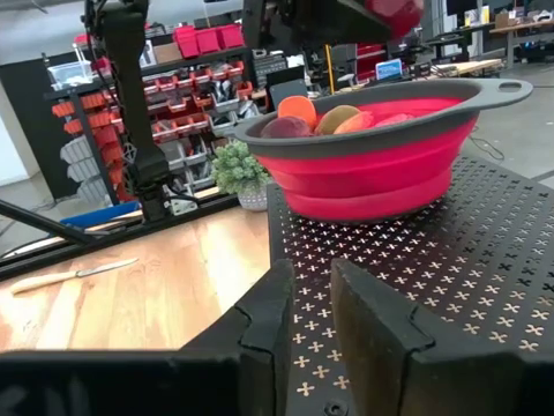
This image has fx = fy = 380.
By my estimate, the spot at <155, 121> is 7.6ft from the camera.
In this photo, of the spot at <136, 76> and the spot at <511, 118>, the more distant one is the spot at <511, 118>.
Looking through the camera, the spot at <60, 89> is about 7.9ft away.
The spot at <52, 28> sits 14.2ft from the camera.
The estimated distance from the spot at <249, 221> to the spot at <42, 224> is 1.3ft.
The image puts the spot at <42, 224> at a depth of 2.3ft.
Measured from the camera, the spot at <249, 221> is 2.3ft away.
